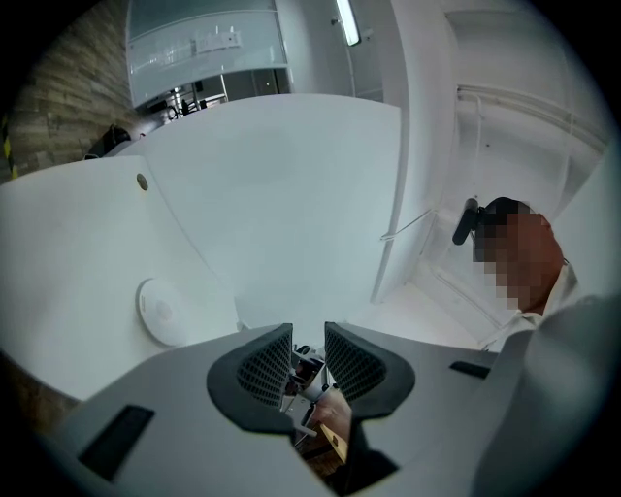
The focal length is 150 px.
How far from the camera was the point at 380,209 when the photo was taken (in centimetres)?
102.2

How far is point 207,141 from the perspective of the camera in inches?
15.04

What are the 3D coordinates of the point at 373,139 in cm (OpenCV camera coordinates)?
(35.9, -63.0, 68.7)

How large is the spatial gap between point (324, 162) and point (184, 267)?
2.385 feet

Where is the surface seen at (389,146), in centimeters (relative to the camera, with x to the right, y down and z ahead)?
(51.0, -66.4, 76.1)

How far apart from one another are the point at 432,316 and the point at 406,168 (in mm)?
2198

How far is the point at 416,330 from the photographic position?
1669 mm

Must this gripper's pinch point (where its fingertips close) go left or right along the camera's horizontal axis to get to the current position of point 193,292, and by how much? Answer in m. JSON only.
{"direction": "left", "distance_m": 0.393}

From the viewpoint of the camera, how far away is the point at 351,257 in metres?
1.14

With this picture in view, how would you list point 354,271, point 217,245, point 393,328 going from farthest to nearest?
point 393,328 → point 354,271 → point 217,245

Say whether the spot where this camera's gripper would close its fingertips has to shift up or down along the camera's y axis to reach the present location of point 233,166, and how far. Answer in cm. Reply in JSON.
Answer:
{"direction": "up", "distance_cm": 36.7}

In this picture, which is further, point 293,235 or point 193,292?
point 293,235

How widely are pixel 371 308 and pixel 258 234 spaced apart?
2.03 m

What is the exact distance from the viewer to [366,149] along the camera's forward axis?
2.312ft

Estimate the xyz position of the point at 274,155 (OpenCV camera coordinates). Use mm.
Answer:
(-147, -378, 526)

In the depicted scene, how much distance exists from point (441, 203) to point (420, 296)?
1502mm

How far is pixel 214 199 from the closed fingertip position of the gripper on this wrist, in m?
0.60

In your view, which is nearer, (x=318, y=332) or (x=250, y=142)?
(x=250, y=142)

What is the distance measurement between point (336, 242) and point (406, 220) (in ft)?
2.66

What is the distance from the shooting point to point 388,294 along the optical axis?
2.09 metres

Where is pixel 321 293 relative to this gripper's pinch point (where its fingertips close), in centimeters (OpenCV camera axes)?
(8.6, 32.4, 108.3)

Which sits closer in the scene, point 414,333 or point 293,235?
point 293,235

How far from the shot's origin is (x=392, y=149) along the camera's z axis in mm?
787

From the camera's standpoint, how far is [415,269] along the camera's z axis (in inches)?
82.13

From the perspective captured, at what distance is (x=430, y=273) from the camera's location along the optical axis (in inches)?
73.65

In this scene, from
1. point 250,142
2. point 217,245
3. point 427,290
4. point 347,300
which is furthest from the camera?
point 427,290

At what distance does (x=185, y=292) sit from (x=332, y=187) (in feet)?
2.52
